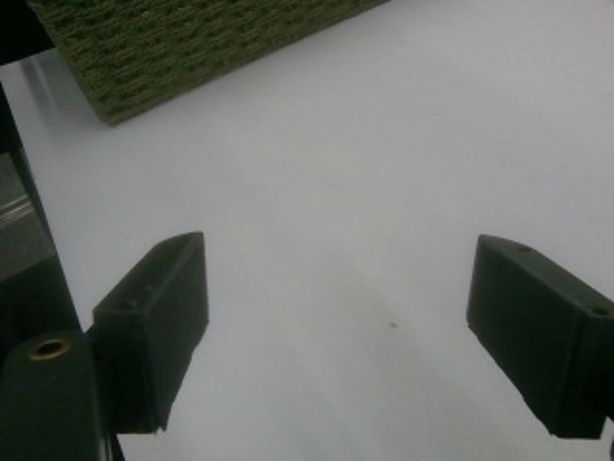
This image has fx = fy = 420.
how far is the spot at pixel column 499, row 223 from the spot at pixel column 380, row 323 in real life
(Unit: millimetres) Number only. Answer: 95
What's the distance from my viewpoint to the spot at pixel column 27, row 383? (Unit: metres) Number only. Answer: 0.058
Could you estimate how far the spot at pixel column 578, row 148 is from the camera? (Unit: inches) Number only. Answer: 10.7
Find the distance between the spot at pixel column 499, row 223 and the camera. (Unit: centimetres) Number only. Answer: 24.4
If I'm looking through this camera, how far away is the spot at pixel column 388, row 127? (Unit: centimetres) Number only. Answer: 30.5
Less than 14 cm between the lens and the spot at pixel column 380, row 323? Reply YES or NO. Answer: NO
